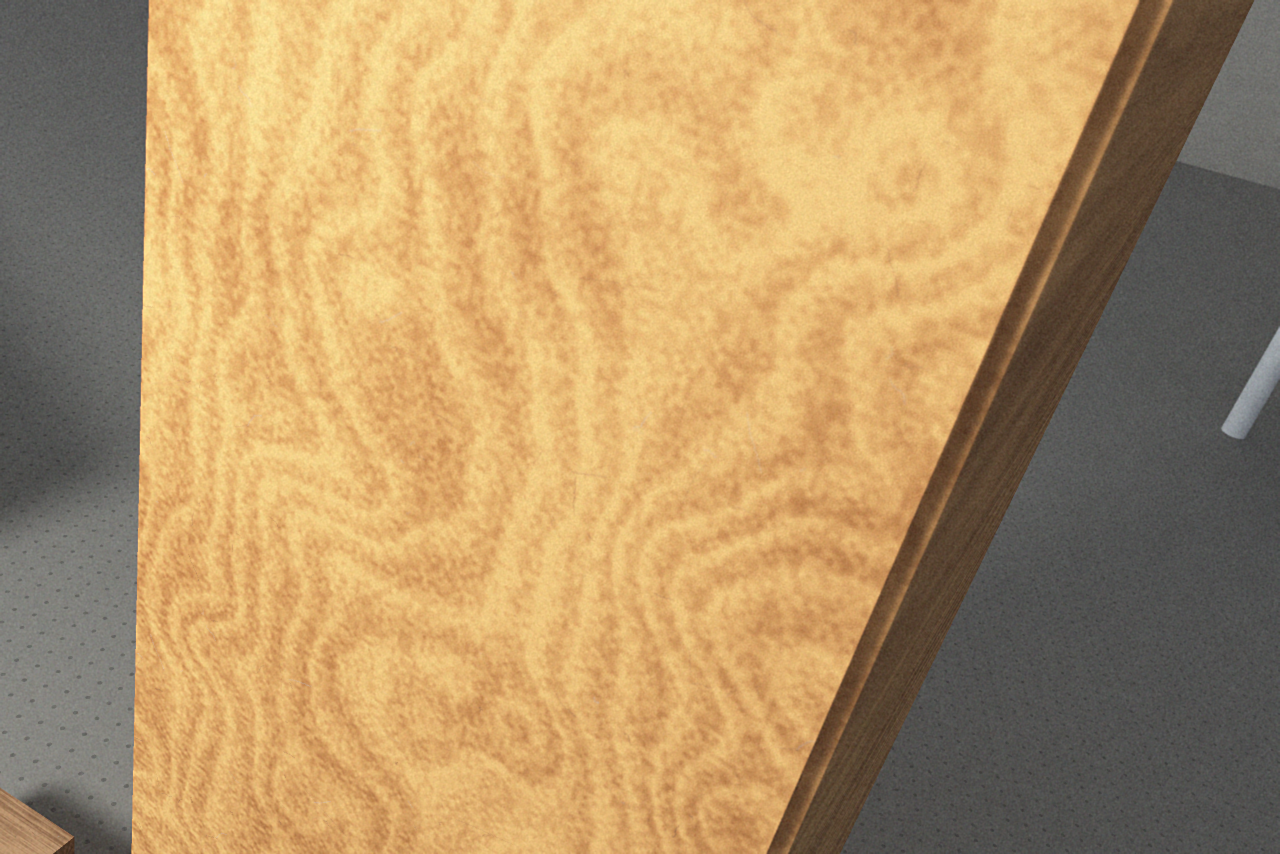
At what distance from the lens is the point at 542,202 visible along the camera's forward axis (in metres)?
0.198

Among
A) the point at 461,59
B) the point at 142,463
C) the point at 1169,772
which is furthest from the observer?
the point at 1169,772

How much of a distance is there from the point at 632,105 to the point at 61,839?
0.461 m

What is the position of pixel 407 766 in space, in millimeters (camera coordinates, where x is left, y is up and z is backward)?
(56, -82, -271)

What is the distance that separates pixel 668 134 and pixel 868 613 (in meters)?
0.088

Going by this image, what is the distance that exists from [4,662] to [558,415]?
1.805ft

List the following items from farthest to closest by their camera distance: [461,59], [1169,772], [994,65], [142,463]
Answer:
[1169,772] > [142,463] > [461,59] > [994,65]

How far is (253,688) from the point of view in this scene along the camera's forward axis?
0.293m

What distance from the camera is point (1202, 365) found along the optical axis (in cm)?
155.2

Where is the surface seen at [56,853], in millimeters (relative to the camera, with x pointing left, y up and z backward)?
(254, -185, -485)

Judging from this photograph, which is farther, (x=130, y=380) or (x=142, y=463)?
(x=130, y=380)

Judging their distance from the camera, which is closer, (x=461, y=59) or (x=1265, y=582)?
(x=461, y=59)

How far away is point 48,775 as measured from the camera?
569 mm

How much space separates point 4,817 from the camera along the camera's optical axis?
49.2cm

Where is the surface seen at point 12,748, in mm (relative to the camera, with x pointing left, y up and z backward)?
(325, -166, -578)

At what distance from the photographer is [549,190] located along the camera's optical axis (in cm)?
19.6

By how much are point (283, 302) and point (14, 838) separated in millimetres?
375

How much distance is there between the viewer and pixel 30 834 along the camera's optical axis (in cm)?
48.8

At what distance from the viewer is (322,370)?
0.240m

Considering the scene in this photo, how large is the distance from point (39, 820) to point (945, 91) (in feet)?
1.668

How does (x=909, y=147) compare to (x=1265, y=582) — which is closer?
(x=909, y=147)

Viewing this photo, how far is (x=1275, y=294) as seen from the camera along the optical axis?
77.92 inches
